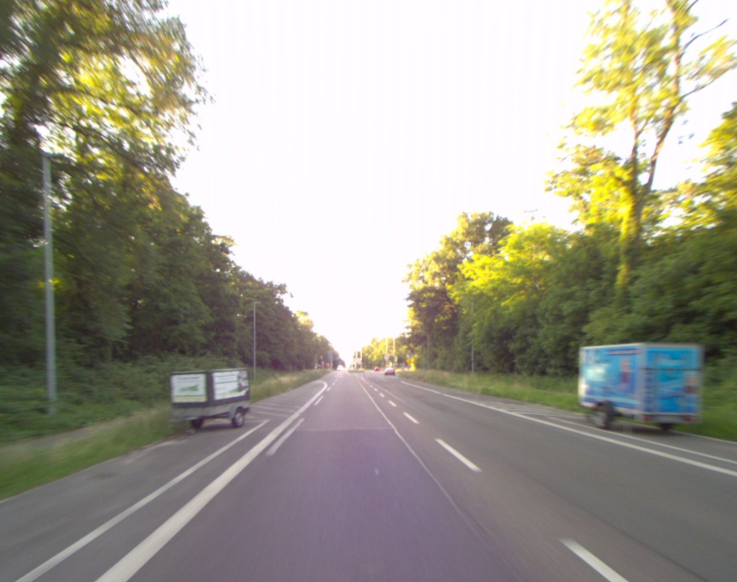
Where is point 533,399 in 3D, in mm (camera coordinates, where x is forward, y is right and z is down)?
(21789, 7476, 5017)

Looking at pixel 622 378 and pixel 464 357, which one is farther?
pixel 464 357

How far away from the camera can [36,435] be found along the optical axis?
11.9 m

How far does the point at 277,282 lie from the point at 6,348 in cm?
5900

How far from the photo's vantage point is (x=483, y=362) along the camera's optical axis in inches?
1968

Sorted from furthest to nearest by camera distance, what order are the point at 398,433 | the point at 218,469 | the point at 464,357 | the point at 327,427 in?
1. the point at 464,357
2. the point at 327,427
3. the point at 398,433
4. the point at 218,469

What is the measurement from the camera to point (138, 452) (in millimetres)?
9598

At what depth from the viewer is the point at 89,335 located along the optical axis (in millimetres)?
25849

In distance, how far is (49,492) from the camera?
21.3 ft

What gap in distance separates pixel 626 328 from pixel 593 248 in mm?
12520

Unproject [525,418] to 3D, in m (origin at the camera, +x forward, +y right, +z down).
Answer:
(15.17, 5.01, 4.11)

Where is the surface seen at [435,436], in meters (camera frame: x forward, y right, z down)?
(10.93, 1.56, 3.42)

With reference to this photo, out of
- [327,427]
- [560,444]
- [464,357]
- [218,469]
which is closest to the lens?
[218,469]

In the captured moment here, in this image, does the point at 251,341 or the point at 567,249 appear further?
the point at 251,341

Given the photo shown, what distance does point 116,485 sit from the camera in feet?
22.3

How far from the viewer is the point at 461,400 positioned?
75.3 feet

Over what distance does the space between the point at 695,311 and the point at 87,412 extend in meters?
24.5

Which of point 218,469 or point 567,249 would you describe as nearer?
point 218,469

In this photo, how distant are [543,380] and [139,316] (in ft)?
95.5

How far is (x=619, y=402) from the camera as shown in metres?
11.5

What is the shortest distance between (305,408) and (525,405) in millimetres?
9374

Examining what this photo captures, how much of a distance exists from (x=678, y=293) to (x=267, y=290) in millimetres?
52299

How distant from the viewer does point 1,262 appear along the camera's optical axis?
14357 millimetres
